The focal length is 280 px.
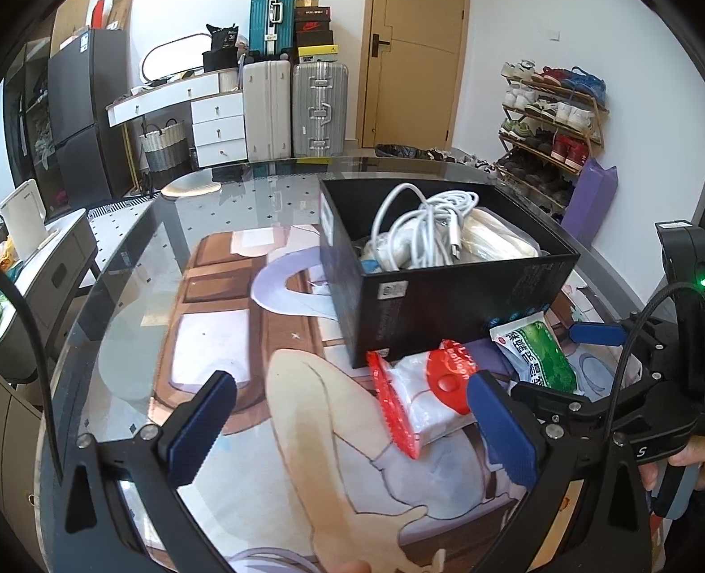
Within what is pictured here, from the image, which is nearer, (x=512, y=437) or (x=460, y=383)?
(x=512, y=437)

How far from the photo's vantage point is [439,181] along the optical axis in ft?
0.72

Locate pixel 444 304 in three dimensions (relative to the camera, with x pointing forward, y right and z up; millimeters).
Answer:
(143, 50, -9)

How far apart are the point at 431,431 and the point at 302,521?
3.12 inches

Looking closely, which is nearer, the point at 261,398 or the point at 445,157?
the point at 261,398

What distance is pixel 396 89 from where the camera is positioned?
1.85m

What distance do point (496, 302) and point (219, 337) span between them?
18.5 centimetres

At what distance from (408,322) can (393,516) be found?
104mm

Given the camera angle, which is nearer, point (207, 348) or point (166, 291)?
point (207, 348)

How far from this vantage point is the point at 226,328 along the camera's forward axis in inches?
7.00

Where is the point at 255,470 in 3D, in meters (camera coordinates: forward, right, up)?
(0.111, -0.050, -0.093)

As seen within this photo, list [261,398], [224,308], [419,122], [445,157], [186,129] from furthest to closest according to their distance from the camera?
1. [419,122]
2. [445,157]
3. [186,129]
4. [224,308]
5. [261,398]

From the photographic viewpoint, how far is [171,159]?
1.41 metres

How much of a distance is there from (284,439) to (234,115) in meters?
1.82

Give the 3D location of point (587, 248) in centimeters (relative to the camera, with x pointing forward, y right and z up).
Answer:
(110.2, 130.6, 22.2)

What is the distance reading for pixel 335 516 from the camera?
9.7 cm

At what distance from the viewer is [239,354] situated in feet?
0.54

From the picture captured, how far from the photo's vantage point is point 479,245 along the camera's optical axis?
0.18 meters

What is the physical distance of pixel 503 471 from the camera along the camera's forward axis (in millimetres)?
112

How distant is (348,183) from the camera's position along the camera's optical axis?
0.20 m

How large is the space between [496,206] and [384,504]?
0.26m

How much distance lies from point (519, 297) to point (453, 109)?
8.638ft

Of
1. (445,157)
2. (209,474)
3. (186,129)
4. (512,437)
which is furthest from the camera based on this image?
(445,157)
